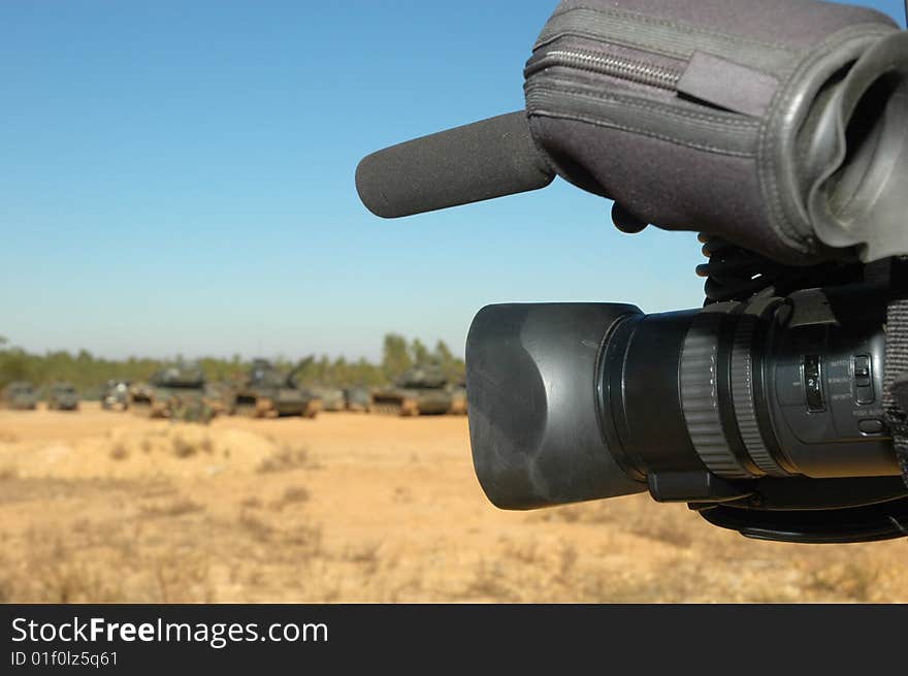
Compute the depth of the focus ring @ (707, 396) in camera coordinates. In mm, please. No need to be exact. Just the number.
684
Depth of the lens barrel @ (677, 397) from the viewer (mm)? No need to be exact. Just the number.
692
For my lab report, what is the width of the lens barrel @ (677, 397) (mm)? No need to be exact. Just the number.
87
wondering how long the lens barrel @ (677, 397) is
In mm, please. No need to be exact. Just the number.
193
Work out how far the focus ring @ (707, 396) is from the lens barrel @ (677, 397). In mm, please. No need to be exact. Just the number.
15
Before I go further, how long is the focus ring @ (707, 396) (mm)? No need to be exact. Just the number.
74
